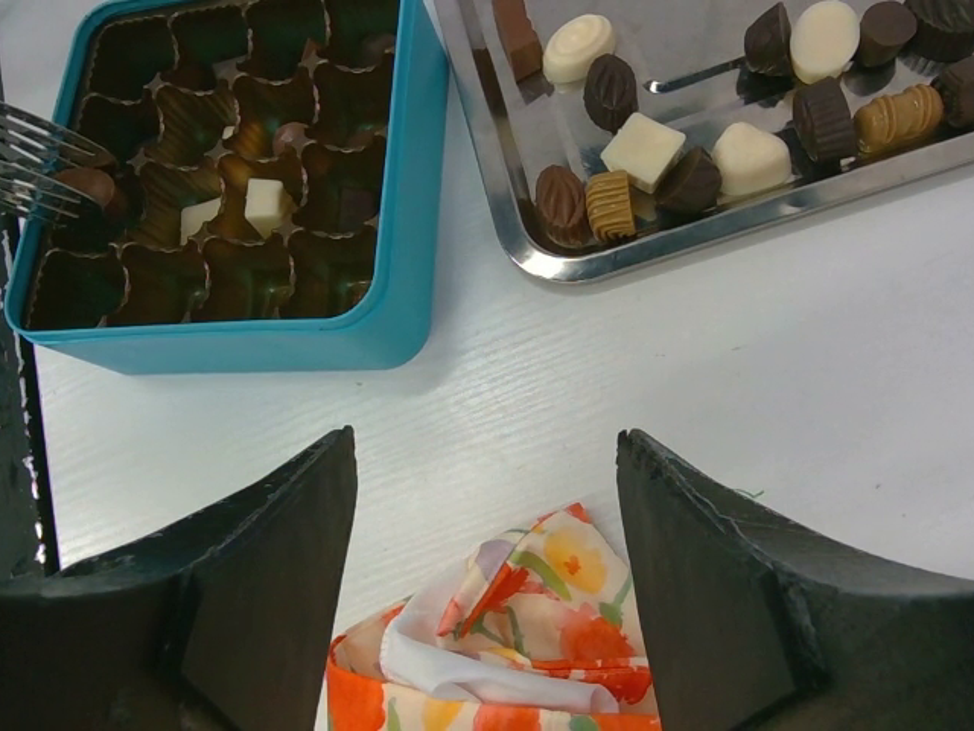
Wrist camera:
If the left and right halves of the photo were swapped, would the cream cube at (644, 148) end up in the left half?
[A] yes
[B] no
A

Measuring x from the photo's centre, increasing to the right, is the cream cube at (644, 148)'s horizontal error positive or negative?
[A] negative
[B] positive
B

